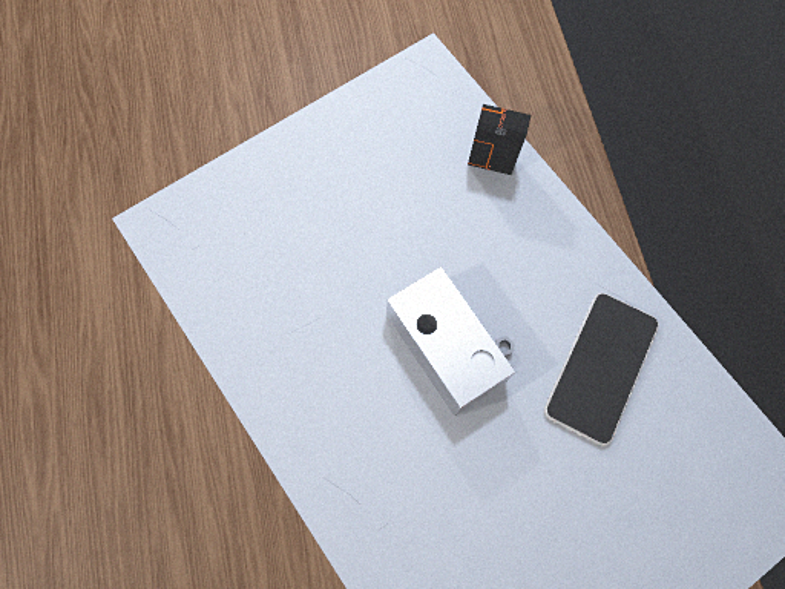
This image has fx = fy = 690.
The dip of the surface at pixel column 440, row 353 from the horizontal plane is 0°.
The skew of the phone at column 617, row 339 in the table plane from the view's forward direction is 24°.
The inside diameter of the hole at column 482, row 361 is 24 mm.
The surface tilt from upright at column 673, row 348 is 90°.
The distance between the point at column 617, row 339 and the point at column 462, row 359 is 181 mm.
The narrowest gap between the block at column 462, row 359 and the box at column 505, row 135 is 153 mm.
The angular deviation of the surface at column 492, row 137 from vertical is 0°.
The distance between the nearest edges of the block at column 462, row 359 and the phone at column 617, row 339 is 46 mm.
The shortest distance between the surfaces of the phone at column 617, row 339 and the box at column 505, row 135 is 170 mm.
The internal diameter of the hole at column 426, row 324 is 22 mm.
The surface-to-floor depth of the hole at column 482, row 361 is 5 mm.
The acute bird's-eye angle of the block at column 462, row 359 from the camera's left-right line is 57°.
